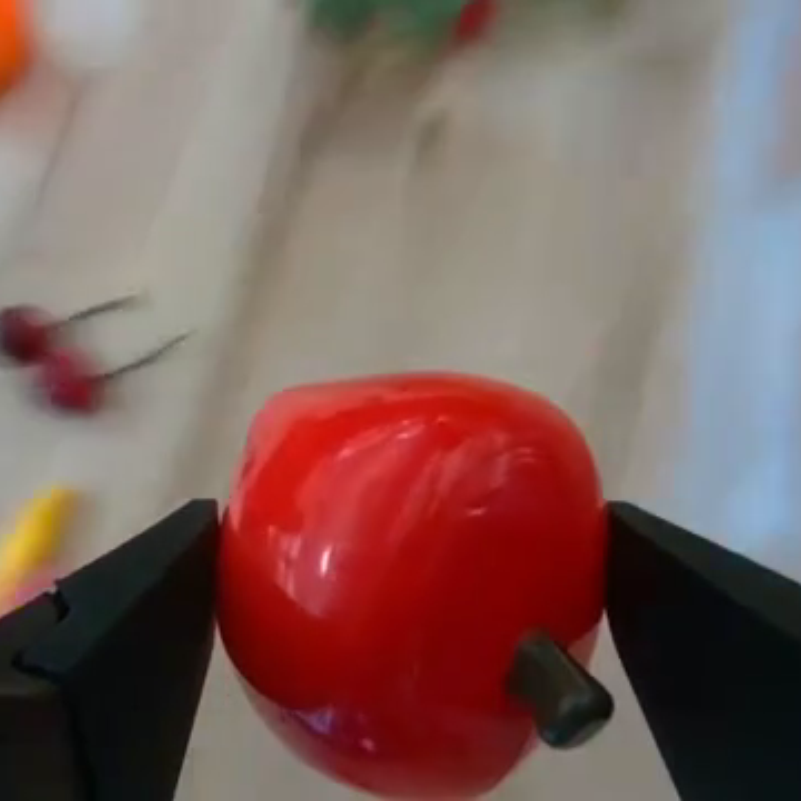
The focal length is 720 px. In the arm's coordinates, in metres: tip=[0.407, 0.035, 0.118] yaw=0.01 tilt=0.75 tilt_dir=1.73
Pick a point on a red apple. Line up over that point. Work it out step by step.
Red apple: pixel (408, 572)
Where the gripper would land: (408, 534)
Offset right in the image ≈ 0.001 m
Offset up in the image ≈ -0.011 m
Image right, in the arm's axes = (cos(yaw), sin(yaw)) = (cos(0.01), sin(0.01)) = (1.000, 0.010)
Image up, in the arm's axes = (-sin(yaw), cos(yaw)) = (-0.010, 1.000)
Move = offset right × image right + offset up × image up = 0.001 × (1.000, 0.010) + (-0.011) × (-0.010, 1.000) = (0.001, -0.011) m
Goal = tip + move = (0.407, 0.035) + (0.001, -0.011) = (0.408, 0.024) m
Length of the move = √(0.001² + (-0.011)²) = 0.011 m
Lined up to begin with (within 0.02 m)? 0.011 < 0.02, so yes
